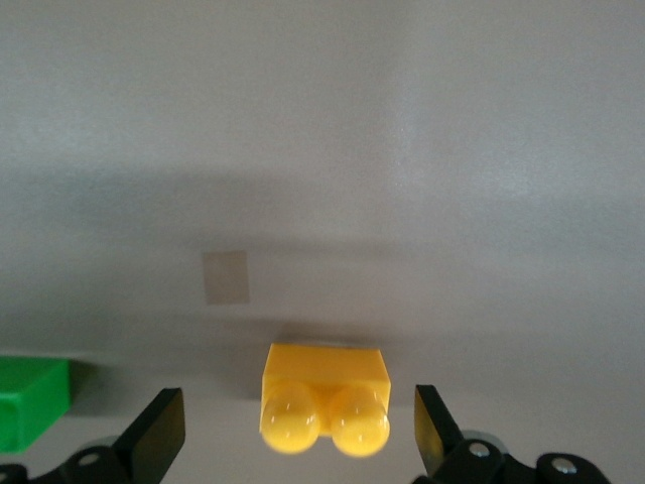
Q: how far left or right do the fingers have to go to be in line with the small yellow plastic block
Answer in centimetres.
A: Estimate: 0.8 centimetres to the right.
Q: Q: lateral offset of the green brick from the end effector's fingertips. Answer in centimetres.
A: That's 13.6 centimetres to the left.
Q: What's the camera depth reading for the small yellow plastic block (centimetres)?
A: Depth: 19.1 centimetres.
Q: How much more forward travel do the fingers need to be level with the green brick (centimetres)?
A: Still 3.0 centimetres.
